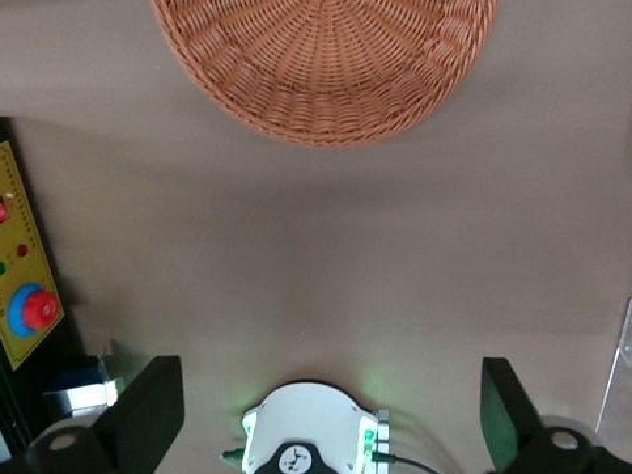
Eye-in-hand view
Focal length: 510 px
how far do the fingers have to go forward to get to the basket at (321,5)
Give it in m. Tell me briefly. Answer: The basket at (321,5): 0.336 metres.
Is the gripper to the left of the basket at (321,5) in the image? True or false? Answer: False.
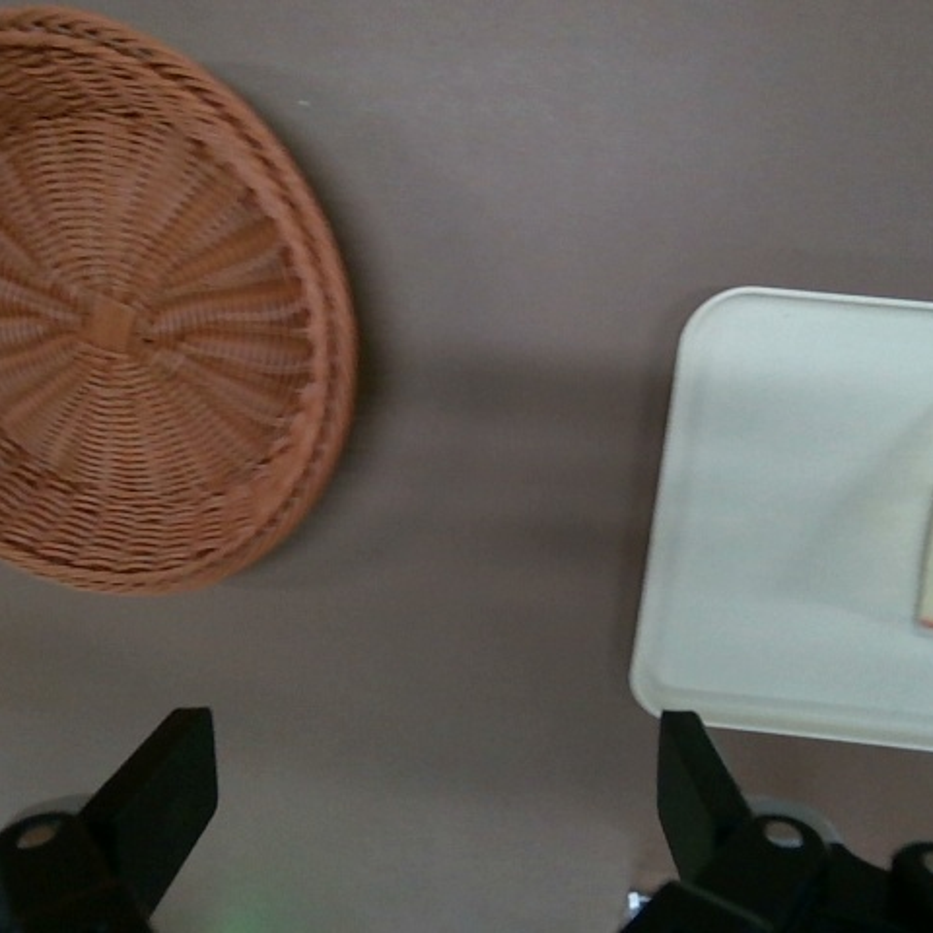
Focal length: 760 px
how far do the fingers have to go forward to get to the basket at (88,294)
Give it in m. Tell me briefly. Answer: The basket at (88,294): 0.278 metres.
Is the gripper to the left of the tray at (786,566) in the image? True or false? Answer: True.
